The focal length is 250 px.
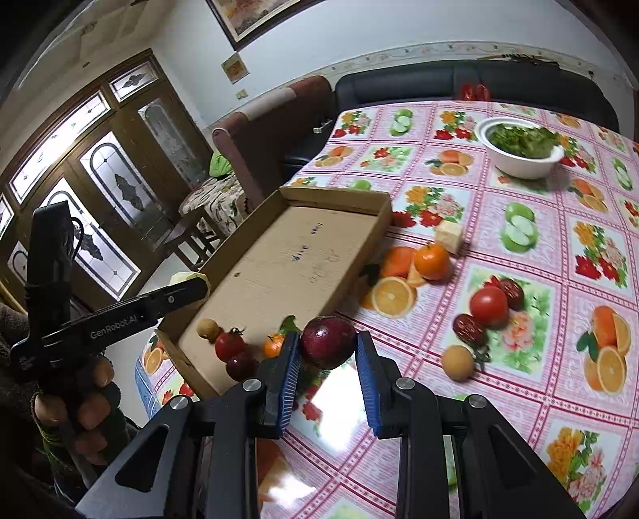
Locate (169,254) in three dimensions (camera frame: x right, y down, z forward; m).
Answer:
(-2.031, -0.271, 2.716)

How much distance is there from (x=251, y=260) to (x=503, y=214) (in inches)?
13.81

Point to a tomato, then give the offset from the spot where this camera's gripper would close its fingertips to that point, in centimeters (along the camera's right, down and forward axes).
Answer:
[488,306], offset (12.8, -1.1, 3.5)

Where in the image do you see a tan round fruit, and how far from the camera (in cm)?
[458, 361], 15.5 cm

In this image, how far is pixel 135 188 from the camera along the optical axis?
2.130 meters

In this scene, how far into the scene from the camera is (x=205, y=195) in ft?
6.818

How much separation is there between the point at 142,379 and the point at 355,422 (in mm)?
333

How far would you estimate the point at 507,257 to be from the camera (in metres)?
0.208

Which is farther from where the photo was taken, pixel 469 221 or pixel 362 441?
pixel 469 221

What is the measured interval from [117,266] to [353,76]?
3.104 meters

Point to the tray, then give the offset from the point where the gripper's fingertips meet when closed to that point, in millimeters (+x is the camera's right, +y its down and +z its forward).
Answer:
(340, 196), offset (19, -147, 204)

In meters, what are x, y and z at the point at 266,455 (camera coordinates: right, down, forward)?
(-0.053, 0.160, 0.170)

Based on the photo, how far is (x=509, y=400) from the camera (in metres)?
0.132

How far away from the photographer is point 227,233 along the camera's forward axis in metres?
2.038

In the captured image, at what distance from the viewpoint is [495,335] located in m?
0.170

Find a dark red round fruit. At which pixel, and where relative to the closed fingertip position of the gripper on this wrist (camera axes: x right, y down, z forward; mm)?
(328, 348), offset (0, -2, -16)

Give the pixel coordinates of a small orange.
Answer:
[274, 345]

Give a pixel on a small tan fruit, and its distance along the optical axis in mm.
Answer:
[208, 328], 265 mm

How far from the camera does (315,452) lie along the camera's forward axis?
16.3cm

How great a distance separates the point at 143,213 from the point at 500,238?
10.716ft

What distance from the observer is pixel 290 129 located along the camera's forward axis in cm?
137.0

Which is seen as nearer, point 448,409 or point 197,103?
point 448,409

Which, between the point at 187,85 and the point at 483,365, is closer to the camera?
the point at 483,365
